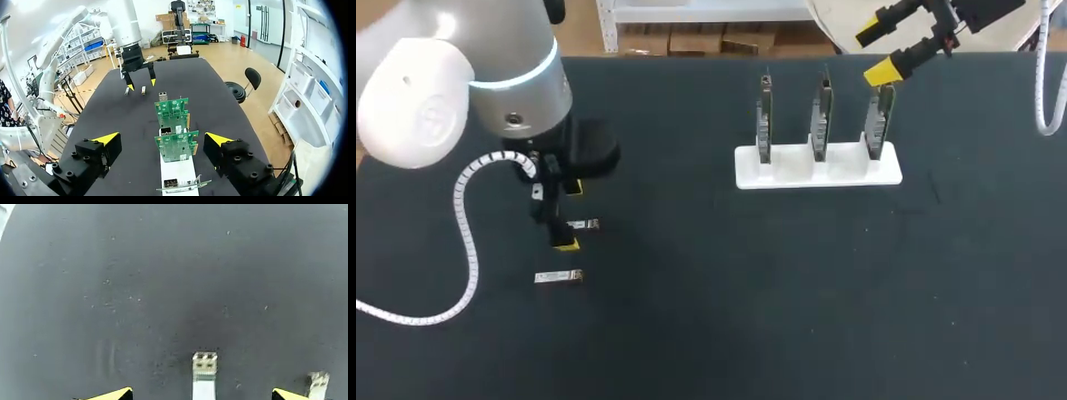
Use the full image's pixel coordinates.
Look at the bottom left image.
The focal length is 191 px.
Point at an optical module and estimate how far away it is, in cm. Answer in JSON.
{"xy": [204, 393], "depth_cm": 11.8}
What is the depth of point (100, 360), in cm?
13.2
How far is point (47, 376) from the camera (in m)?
0.135
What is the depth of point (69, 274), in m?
0.139
